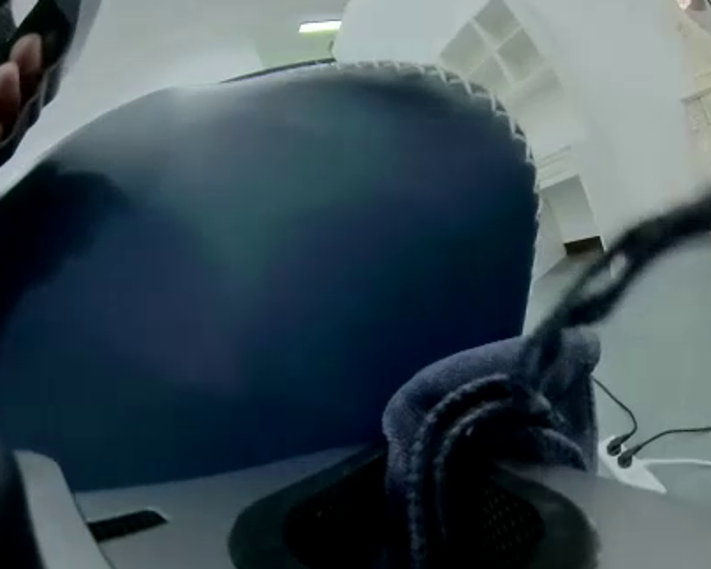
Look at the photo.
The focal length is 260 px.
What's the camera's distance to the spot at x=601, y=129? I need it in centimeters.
Estimated at 109.7 centimeters.

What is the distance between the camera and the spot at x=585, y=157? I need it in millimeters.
Roughly 1026 millimeters.

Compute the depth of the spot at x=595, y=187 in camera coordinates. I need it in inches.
Looks like 40.6 inches.

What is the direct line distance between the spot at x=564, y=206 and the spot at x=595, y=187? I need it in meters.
My estimate is 0.688 meters.

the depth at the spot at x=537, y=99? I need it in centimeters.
136.4 centimeters, roughly.

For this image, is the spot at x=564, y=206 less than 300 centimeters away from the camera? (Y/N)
Y.

